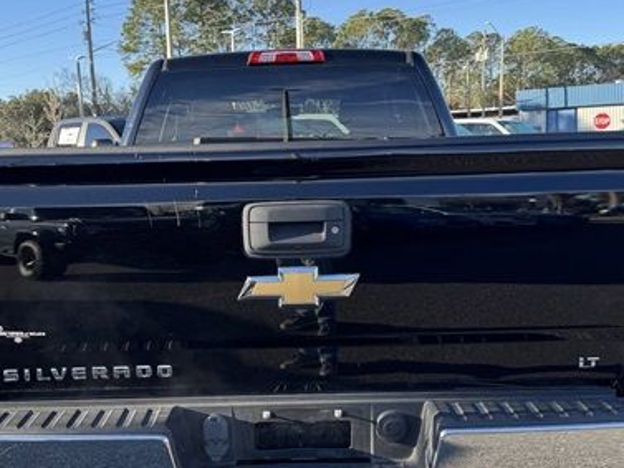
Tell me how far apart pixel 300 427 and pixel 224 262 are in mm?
582

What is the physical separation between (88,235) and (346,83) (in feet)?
7.05

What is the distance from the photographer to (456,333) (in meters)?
2.27

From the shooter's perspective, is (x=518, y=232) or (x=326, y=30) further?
(x=326, y=30)

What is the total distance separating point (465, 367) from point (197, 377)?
0.85 meters

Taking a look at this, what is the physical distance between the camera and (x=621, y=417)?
7.03ft

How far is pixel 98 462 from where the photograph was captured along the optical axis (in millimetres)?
2052

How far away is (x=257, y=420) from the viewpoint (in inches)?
88.3

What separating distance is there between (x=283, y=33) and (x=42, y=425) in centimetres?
6358

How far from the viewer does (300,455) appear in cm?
228

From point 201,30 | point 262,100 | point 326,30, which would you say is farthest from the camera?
point 326,30

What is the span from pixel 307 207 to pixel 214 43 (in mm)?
61829

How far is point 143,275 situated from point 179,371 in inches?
12.8

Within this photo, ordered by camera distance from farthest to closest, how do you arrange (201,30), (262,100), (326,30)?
(326,30) → (201,30) → (262,100)

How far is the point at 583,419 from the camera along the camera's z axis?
2.13m

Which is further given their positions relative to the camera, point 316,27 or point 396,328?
point 316,27

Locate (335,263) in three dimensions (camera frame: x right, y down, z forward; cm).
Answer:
(7, 9, 217)

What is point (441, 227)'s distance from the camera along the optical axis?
2.21m

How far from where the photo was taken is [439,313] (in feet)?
7.38

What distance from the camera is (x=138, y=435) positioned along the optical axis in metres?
2.03

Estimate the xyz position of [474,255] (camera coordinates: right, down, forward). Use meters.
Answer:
(0.49, 0.07, 2.23)

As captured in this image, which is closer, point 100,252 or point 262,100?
point 100,252

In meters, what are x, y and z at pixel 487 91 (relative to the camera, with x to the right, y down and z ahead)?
(19.24, -15.63, 81.38)
